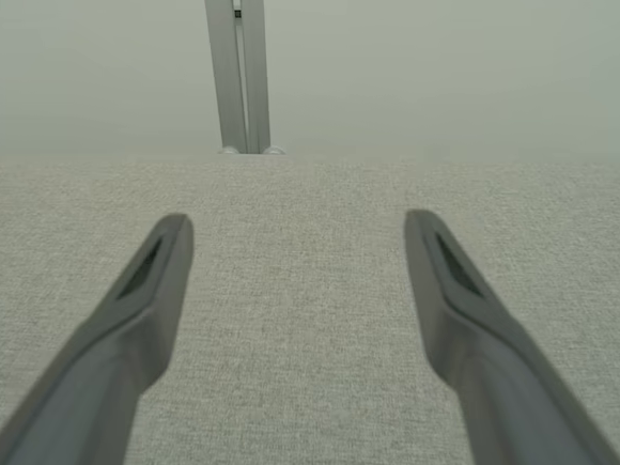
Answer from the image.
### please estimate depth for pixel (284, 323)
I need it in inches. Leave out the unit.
11.1

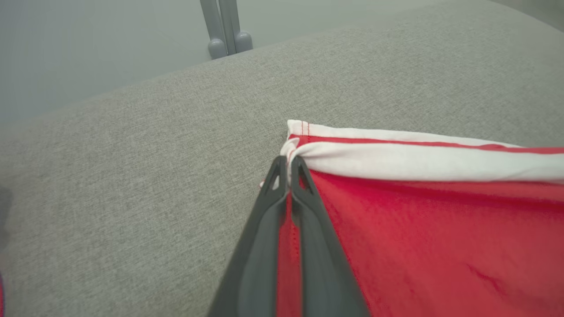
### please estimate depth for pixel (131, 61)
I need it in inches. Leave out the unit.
17.7

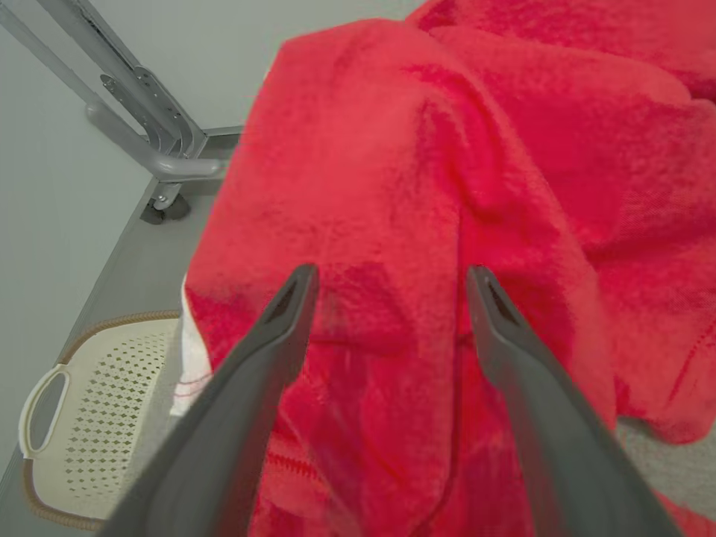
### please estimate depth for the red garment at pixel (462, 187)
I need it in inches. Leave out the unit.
4.6

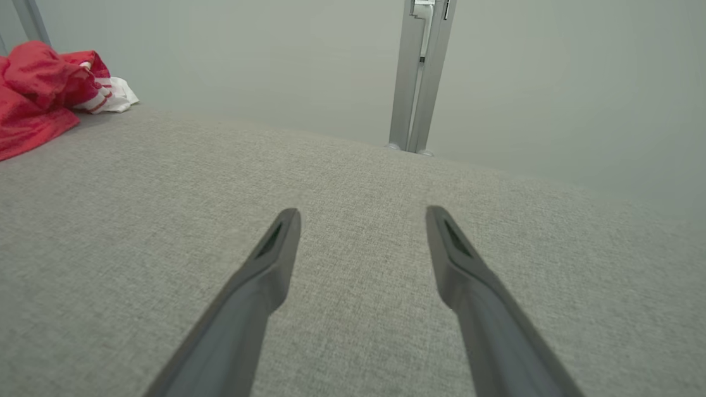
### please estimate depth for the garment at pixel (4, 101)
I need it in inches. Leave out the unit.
9.8

